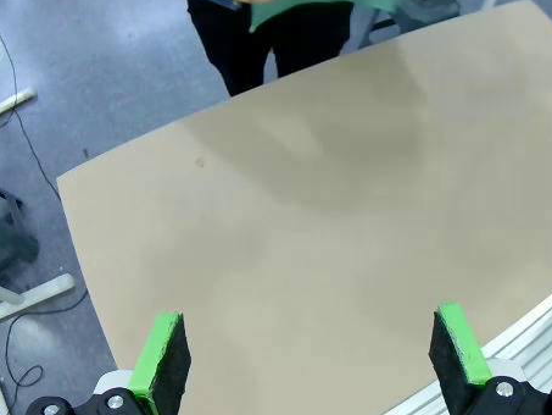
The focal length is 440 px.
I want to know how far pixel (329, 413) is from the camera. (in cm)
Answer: 60cm.
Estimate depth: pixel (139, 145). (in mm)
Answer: 776mm.
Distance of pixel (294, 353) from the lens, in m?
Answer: 0.64m.
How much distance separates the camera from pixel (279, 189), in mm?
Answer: 738mm.
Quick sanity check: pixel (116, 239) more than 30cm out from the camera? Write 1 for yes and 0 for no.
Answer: 1
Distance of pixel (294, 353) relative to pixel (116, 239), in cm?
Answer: 34cm.
